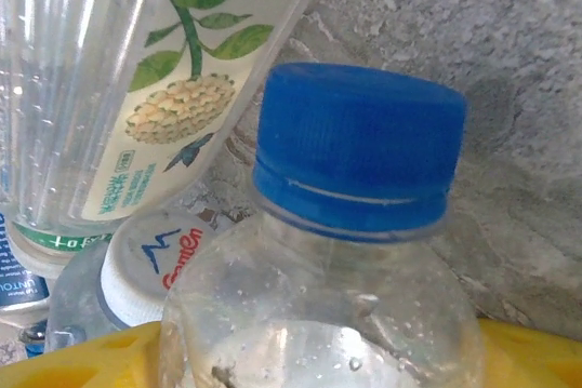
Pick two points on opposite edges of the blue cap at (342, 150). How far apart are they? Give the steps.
Real size ≈ 3.3 cm
Endpoints: (256, 135), (454, 171)
Size in the image = sqrt((454 - 256)^2 + (171 - 135)^2) = 201 px
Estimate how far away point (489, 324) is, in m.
0.08
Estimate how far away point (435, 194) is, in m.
0.07
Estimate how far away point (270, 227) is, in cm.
7.3
